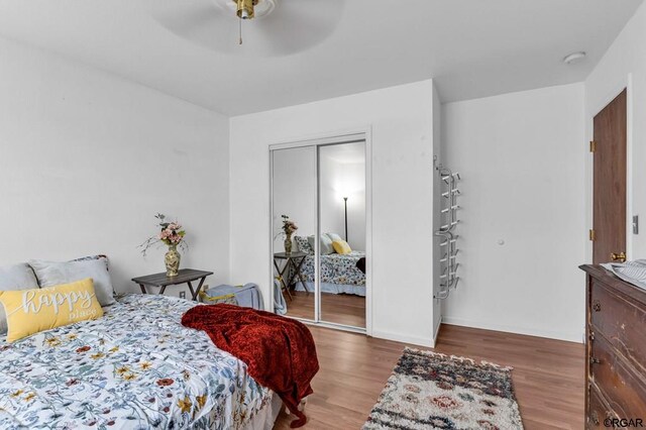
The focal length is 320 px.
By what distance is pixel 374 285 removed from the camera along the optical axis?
343 cm

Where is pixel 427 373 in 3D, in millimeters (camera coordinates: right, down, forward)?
(834, 1269, 2543)

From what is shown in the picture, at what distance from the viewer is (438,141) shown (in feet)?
11.4

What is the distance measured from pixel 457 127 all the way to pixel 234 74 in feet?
8.39

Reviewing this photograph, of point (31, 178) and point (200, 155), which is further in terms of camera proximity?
point (200, 155)

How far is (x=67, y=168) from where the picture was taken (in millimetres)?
2674

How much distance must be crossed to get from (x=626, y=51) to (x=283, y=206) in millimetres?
3366

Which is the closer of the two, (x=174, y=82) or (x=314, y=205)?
(x=174, y=82)

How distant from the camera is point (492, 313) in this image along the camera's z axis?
359 centimetres

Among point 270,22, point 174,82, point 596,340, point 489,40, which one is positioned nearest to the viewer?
point 596,340

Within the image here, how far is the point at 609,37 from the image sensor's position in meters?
2.34

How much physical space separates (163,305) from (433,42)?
293cm

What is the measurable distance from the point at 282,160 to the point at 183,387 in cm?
305

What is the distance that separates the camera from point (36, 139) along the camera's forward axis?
2.49m

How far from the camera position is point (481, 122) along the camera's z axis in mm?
3637

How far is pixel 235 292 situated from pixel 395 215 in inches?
81.1

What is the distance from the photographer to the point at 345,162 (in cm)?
373

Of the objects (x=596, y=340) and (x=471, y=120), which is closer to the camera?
(x=596, y=340)

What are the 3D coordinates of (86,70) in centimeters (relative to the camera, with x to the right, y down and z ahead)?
(-208, -127, 280)

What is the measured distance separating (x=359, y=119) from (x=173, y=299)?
8.36ft

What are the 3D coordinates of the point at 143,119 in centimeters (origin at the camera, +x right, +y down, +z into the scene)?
(-184, -98, 327)

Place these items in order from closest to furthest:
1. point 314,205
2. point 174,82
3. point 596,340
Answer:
point 596,340
point 174,82
point 314,205

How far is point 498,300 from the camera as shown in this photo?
11.7 ft
